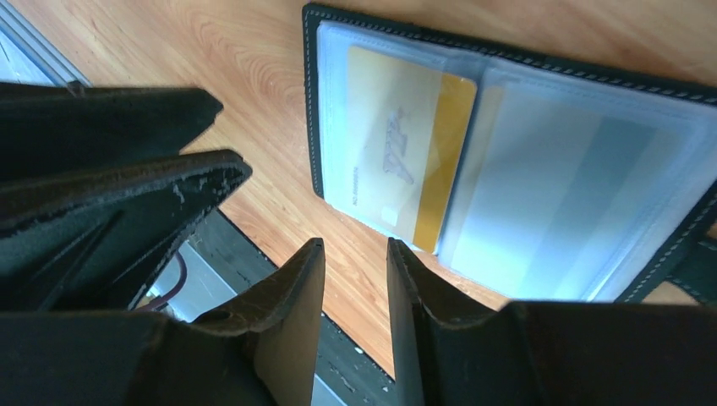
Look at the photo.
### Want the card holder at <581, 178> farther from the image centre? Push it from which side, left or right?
left

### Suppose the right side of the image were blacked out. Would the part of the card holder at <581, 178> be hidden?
yes

